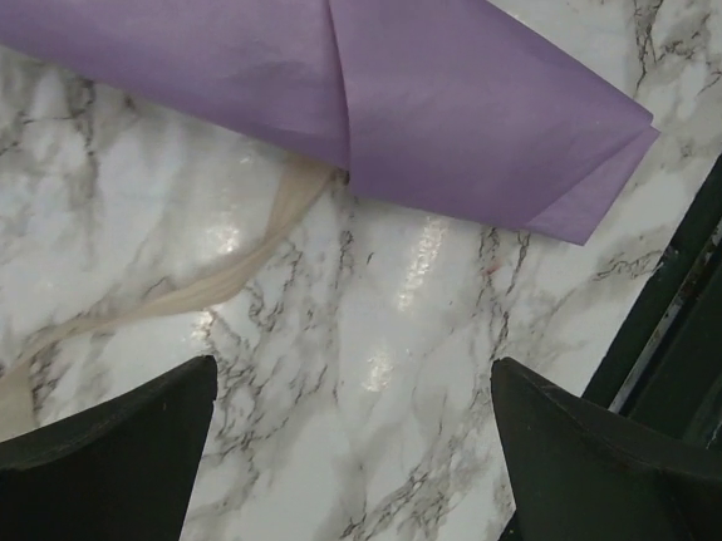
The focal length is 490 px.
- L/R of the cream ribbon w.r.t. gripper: left
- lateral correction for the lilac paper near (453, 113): right
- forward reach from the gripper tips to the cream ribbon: 1.8in
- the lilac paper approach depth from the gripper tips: 3.7in
